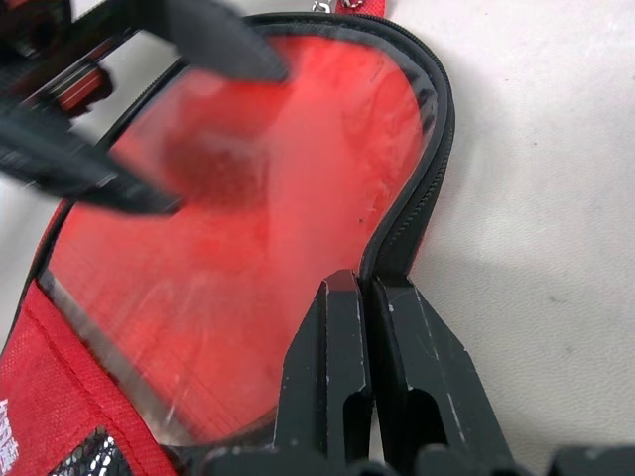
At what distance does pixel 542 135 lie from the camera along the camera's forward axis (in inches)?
4.53

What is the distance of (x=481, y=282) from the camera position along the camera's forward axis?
0.346 ft

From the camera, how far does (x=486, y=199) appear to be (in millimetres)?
114

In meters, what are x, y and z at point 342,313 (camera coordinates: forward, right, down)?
(0.073, 0.006, 0.015)

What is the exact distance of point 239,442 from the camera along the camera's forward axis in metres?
0.10

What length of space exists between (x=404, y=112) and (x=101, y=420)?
13.2 centimetres

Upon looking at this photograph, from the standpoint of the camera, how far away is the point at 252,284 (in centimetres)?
12.0

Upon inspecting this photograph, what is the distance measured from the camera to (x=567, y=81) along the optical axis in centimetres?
11.9

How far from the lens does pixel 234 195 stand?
5.46 inches

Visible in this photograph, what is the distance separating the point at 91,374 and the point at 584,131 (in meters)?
0.17

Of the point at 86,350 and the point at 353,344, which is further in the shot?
the point at 86,350

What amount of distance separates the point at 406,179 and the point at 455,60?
63 mm

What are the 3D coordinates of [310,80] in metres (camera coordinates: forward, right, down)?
(0.142, 0.000, -0.057)

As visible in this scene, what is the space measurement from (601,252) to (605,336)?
2.1cm

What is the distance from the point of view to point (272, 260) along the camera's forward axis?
0.12 m

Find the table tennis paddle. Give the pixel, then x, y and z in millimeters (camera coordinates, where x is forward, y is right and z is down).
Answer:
(248,198), at (135, -22, -13)

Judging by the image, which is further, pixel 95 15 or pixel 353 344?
pixel 95 15

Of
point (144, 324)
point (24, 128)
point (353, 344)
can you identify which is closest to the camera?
point (353, 344)
